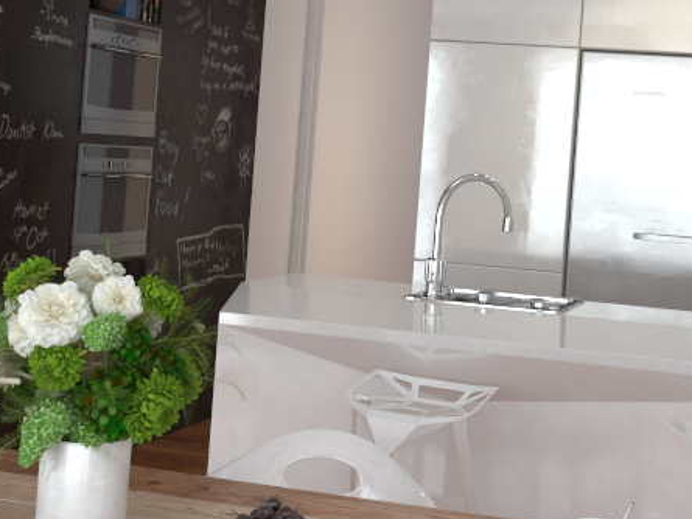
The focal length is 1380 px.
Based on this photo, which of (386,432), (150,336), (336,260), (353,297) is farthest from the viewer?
(336,260)

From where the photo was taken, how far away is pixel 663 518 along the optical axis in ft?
11.8

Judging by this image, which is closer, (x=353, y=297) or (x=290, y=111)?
(x=353, y=297)

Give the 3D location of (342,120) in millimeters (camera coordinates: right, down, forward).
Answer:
(-18, -822, 8154)

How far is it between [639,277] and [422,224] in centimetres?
93

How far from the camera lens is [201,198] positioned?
6.49 meters

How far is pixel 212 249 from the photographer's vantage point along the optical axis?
6658 millimetres

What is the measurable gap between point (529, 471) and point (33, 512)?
174 centimetres

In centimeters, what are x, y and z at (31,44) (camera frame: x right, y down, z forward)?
(-112, -78, 507)

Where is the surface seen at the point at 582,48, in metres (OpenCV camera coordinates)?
(0.95, -0.85, 5.49)

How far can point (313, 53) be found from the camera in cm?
772

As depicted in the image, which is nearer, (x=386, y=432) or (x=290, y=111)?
(x=386, y=432)

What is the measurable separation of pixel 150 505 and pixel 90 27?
334 cm

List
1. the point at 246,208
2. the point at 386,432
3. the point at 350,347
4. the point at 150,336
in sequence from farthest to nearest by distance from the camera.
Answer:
1. the point at 246,208
2. the point at 350,347
3. the point at 386,432
4. the point at 150,336

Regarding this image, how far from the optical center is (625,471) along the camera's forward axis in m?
3.65

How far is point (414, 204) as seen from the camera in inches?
380

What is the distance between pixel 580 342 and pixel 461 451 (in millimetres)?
477

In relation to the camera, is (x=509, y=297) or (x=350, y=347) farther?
(x=509, y=297)

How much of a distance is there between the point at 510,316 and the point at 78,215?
212 centimetres

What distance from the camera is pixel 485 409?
3805mm

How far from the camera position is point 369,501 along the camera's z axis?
2508mm

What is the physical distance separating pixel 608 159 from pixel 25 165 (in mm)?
2228

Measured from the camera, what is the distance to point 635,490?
3639mm
